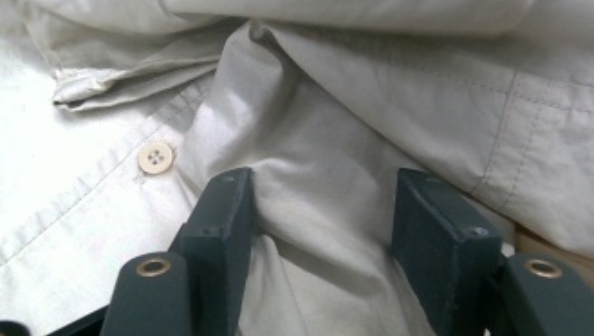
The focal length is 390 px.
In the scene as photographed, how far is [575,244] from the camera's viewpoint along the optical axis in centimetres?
8.6

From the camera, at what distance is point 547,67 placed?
3.50 inches

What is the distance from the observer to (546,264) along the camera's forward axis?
67 mm

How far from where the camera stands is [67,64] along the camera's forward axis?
0.155m

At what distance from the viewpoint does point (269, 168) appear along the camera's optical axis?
0.110 meters

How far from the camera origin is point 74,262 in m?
0.114

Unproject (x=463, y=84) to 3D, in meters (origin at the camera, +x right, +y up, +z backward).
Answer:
(0.040, 0.020, -0.096)

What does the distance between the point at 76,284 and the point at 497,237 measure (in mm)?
108

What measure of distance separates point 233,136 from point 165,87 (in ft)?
0.193

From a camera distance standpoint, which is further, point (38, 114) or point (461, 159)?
point (38, 114)

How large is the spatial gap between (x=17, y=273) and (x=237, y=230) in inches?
2.99

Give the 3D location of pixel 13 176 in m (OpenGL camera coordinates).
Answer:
(-0.097, -0.003, -0.131)

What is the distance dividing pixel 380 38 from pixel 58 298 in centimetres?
11.8

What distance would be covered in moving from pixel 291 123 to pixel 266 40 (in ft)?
0.082

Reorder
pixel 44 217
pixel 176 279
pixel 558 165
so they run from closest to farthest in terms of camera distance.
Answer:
1. pixel 176 279
2. pixel 558 165
3. pixel 44 217

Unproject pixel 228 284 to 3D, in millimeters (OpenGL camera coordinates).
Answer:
(-13, -22, -73)

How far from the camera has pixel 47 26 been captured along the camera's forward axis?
149 millimetres

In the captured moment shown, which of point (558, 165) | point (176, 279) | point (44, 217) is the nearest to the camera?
point (176, 279)

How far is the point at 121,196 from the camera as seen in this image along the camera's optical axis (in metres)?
0.130

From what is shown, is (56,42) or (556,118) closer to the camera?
(556,118)

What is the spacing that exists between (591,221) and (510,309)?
38 mm

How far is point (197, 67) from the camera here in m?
0.150

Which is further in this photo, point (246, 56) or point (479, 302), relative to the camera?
point (246, 56)
